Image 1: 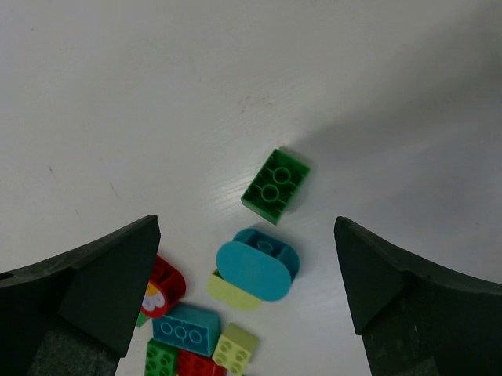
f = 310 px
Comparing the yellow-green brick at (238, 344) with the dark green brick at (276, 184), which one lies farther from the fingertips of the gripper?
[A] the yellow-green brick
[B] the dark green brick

A

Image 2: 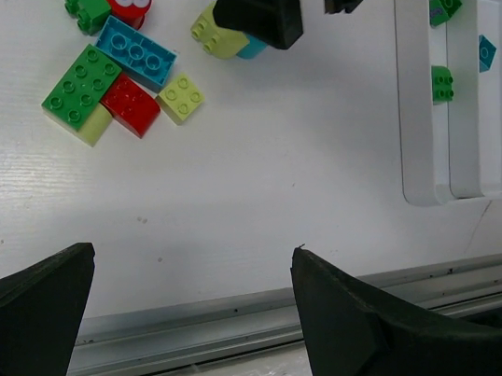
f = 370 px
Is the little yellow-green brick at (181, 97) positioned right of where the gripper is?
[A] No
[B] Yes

A

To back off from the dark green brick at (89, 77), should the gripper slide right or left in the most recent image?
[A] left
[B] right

B

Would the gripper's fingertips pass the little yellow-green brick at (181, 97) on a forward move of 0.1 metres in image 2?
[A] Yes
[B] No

B

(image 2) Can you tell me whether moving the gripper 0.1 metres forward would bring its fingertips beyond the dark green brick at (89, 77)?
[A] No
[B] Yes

A

